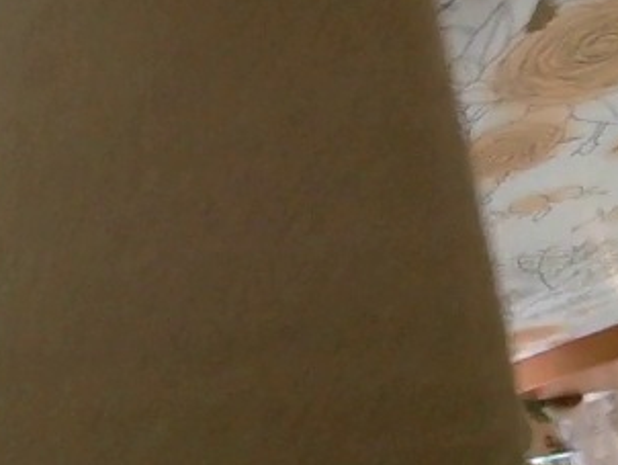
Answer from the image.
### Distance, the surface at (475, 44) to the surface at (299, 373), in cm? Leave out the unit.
9

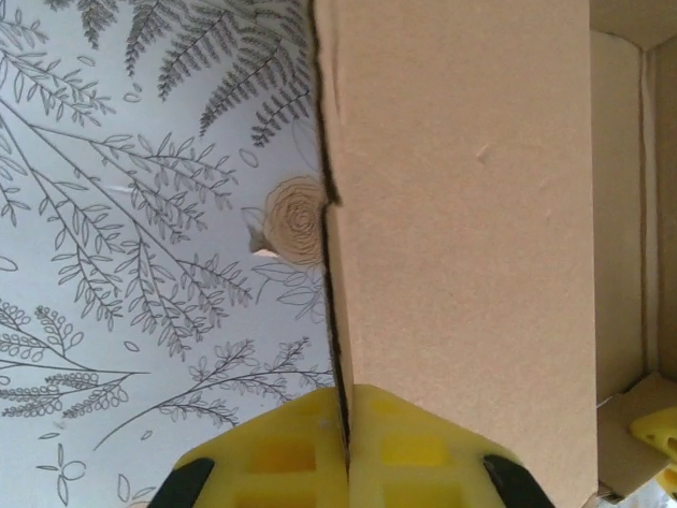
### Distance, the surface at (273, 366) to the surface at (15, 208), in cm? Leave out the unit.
11

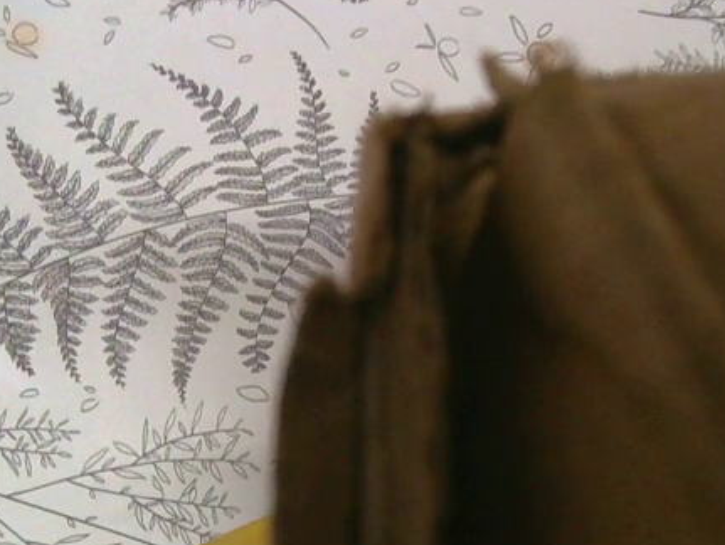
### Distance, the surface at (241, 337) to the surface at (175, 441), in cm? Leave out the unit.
4

